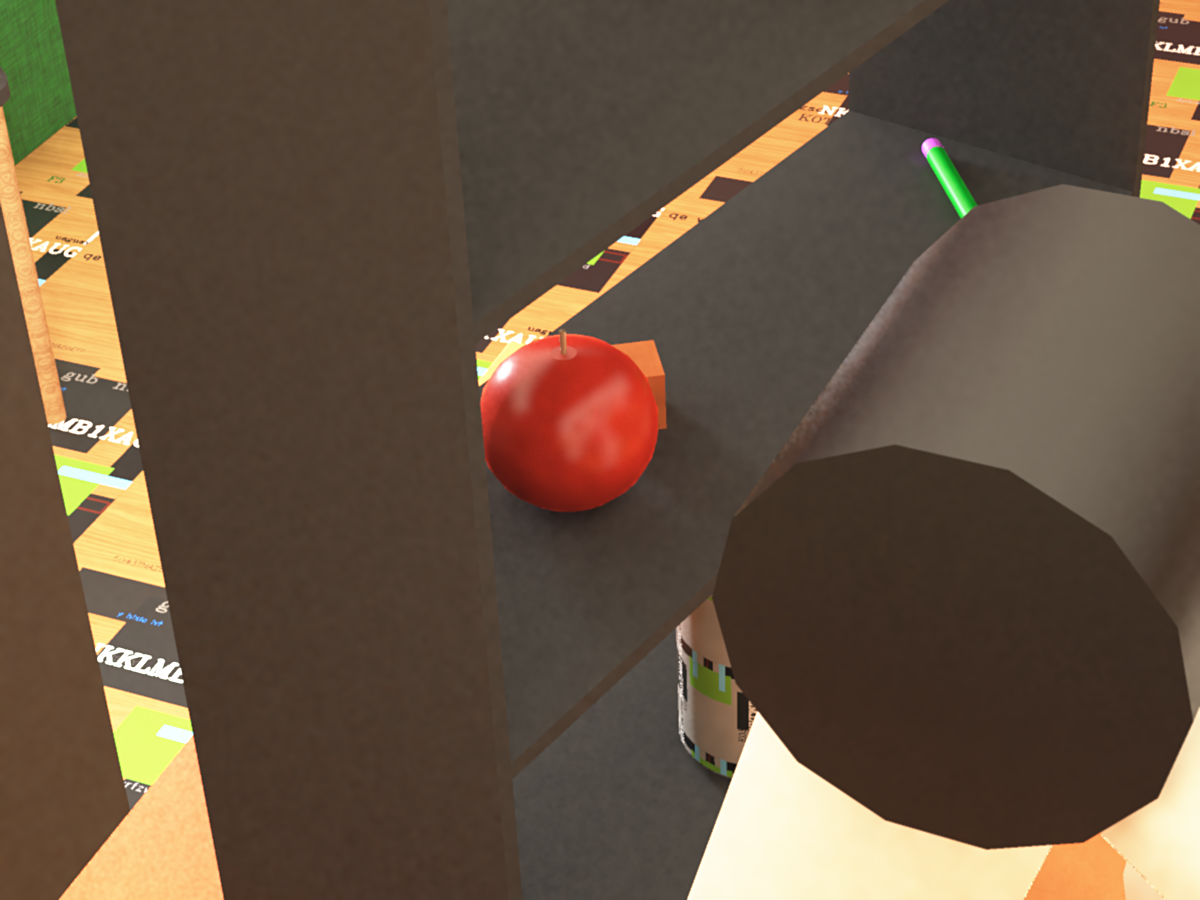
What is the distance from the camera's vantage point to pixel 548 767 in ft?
3.566

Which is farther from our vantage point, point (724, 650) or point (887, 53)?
point (887, 53)

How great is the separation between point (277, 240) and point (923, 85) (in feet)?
1.683

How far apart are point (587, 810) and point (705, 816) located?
0.053m

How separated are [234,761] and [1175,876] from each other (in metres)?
0.533

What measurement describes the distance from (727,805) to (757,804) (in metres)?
0.027

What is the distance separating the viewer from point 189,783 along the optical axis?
1.099 metres

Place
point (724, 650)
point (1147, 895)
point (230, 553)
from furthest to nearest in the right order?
point (724, 650)
point (230, 553)
point (1147, 895)

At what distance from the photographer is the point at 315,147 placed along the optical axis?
28.11 inches

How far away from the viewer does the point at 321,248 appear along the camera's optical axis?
2.415ft

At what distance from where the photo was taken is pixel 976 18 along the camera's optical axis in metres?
1.137

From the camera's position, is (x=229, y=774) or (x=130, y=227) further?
(x=229, y=774)

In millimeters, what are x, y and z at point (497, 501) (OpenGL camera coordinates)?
(-41, -21, -951)

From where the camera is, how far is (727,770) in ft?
3.504

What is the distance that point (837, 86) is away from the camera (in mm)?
3623

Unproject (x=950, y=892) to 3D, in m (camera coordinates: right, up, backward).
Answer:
(0.076, -0.096, -0.517)

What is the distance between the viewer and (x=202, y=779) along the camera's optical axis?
0.949 m

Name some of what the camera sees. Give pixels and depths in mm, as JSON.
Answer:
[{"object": "pen", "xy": [948, 176], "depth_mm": 1133}]
